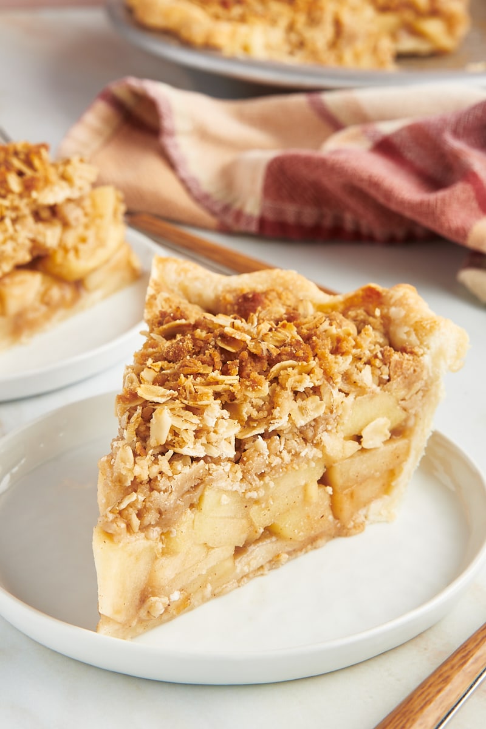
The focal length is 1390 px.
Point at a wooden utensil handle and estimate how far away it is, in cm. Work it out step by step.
Pixel: (199, 244)
Edges: (126, 216), (335, 292)
Apparent size = sqrt((335 - 126)**2 + (292 - 216)**2) = 222 px
True size ~ 9.0 cm
Distance from the camera = focal length * true size / apparent size = 1390 * 9.0 / 222 = 56.4 cm
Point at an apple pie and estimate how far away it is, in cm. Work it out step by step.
Pixel: (256, 432)
Edges: (99, 581), (411, 287)
Apparent size = sqrt((411 - 99)**2 + (581 - 287)**2) = 429 px
True size ~ 11.6 cm
Distance from the camera = focal length * true size / apparent size = 1390 * 11.6 / 429 = 37.6 cm
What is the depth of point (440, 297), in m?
0.546
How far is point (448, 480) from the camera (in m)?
0.407
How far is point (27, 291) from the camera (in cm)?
50.2
